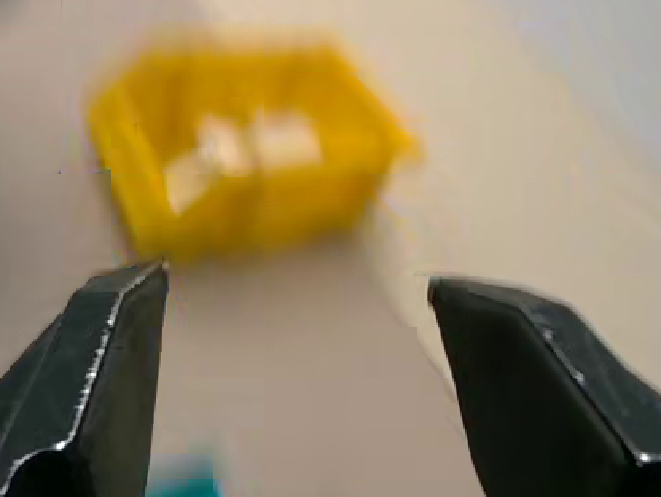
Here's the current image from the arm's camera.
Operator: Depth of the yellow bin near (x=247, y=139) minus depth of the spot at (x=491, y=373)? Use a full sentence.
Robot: Taking the spot at (x=491, y=373) as the reference, the yellow bin near (x=247, y=139) is farther away by 0.313 m.
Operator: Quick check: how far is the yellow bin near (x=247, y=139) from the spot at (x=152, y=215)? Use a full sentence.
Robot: The spot at (x=152, y=215) lies at a distance from the yellow bin near (x=247, y=139) of about 0.106 m.
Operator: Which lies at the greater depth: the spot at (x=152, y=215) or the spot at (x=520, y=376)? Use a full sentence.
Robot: Of the spot at (x=152, y=215) and the spot at (x=520, y=376), the one sitting further away is the spot at (x=152, y=215).
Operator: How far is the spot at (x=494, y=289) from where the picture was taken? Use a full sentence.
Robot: In this image, the depth of the spot at (x=494, y=289) is roughly 0.087 m.
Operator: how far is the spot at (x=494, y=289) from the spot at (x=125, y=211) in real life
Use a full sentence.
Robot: The spot at (x=125, y=211) and the spot at (x=494, y=289) are 0.276 m apart.
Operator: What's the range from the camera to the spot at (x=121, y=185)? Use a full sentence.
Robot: Measured from the camera, the spot at (x=121, y=185) is 0.331 m away.
